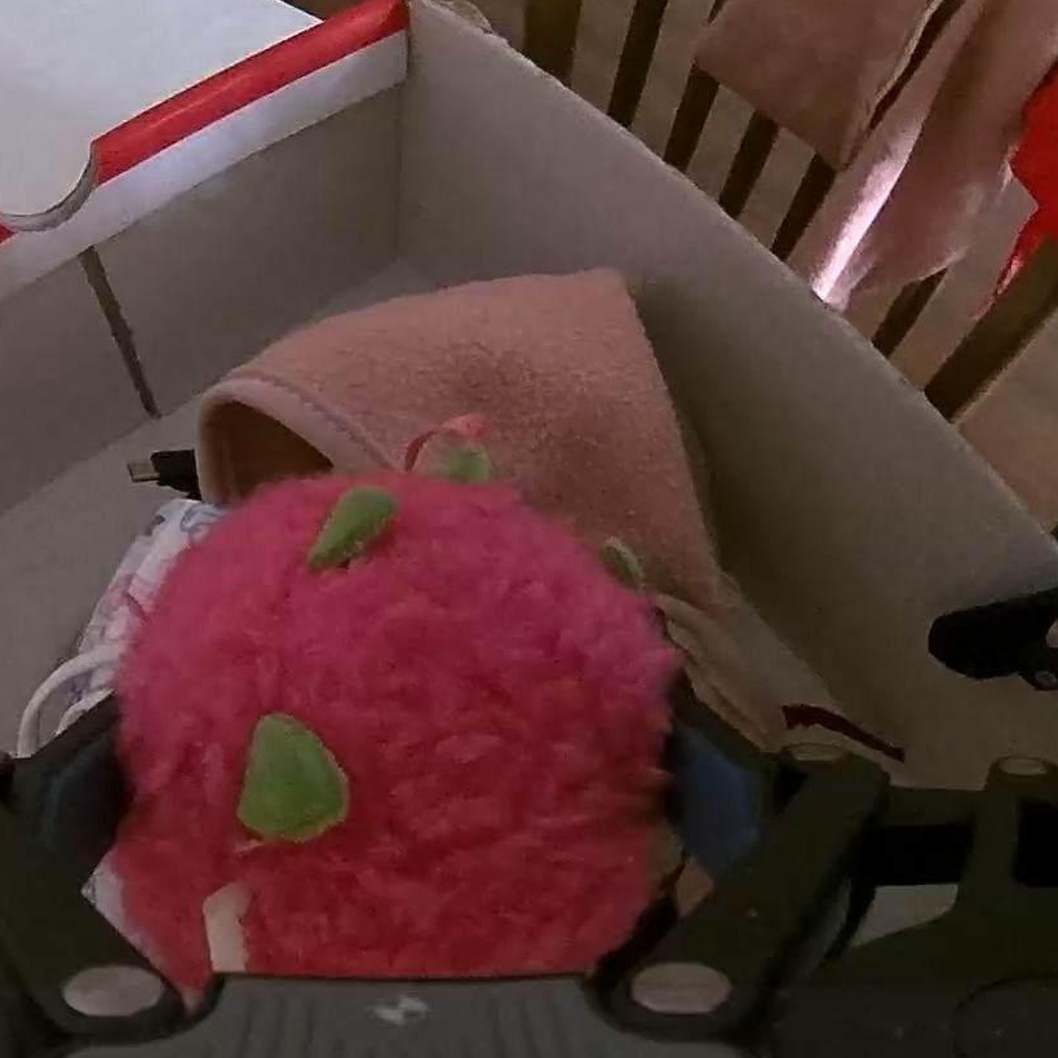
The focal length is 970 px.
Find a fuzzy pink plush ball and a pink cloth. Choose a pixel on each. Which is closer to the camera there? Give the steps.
Fuzzy pink plush ball: pixel (483, 684), depth ≈ 11.9 cm
Pink cloth: pixel (893, 18), depth ≈ 46.3 cm
Depths: 11.9 < 46.3
Closer to the camera: fuzzy pink plush ball
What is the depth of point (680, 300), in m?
0.219
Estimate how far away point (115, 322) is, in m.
0.252
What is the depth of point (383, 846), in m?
0.111
